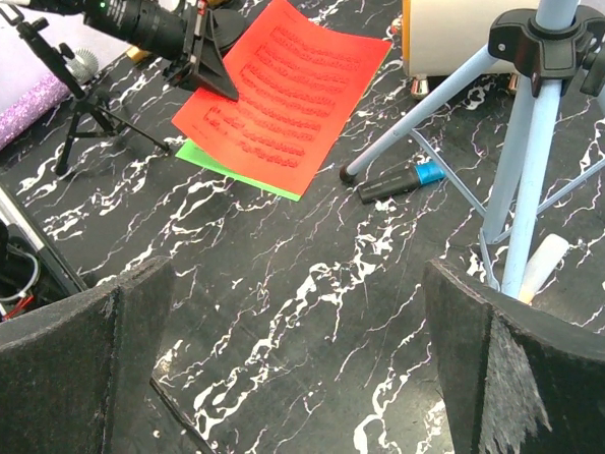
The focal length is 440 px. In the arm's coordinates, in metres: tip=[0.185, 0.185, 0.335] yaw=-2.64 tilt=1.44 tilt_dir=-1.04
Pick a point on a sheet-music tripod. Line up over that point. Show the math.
Sheet-music tripod: pixel (550, 39)
Going straight down, the gripper lands at: (378, 409)
Offset right in the picture: about 0.129 m
Offset up in the picture: about 0.140 m
Picture right, in the arm's axes = (cos(yaw), sin(yaw)) = (cos(-2.64), sin(-2.64)) = (-0.877, -0.481)
Picture up, in the arm's axes = (-sin(yaw), cos(yaw)) = (0.481, -0.877)
Move = offset right * picture right + offset up * picture up = 0.129 * (-0.877, -0.481) + 0.140 * (0.481, -0.877) = (-0.046, -0.185) m
New position = tip + move = (0.185, 0.185) + (-0.046, -0.185) = (0.139, 0.000) m
Distance to move = sqrt((-0.046)^2 + (-0.185)^2) = 0.191 m
Lined up already (within 0.02 m)? 0.191 >= 0.02, so no
